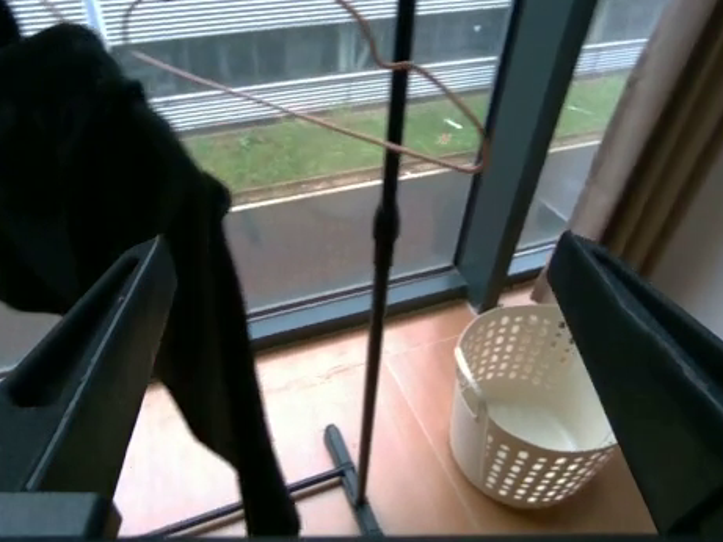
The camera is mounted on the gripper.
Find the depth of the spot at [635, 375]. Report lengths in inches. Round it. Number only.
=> 7
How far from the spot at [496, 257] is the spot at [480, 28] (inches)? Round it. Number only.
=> 24
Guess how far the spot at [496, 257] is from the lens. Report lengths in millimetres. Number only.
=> 1448
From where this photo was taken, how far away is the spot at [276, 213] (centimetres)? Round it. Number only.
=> 125
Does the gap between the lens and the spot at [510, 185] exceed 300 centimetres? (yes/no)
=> no
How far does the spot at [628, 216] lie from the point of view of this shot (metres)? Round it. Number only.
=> 1.32
